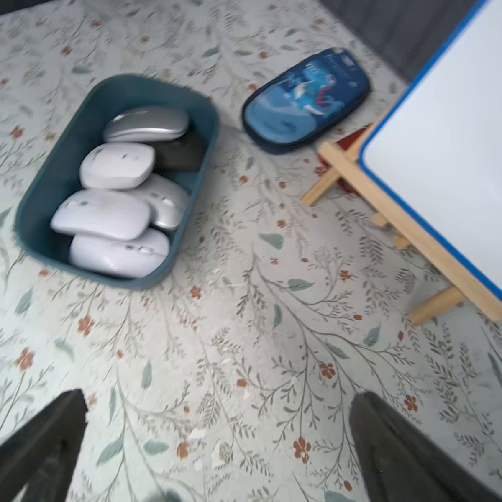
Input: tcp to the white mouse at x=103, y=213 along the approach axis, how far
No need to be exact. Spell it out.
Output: Two hundred twenty-two millimetres
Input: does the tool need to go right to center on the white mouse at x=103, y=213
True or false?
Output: False
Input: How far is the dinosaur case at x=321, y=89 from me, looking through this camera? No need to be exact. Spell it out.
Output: Four hundred three millimetres
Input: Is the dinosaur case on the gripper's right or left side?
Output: Right
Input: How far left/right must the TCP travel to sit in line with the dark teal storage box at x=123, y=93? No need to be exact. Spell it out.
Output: One hundred twenty-nine millimetres to the left
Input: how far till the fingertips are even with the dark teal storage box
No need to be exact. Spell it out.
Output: Three hundred forty-three millimetres
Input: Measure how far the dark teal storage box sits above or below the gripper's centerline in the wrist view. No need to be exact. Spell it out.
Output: Ninety-one millimetres up
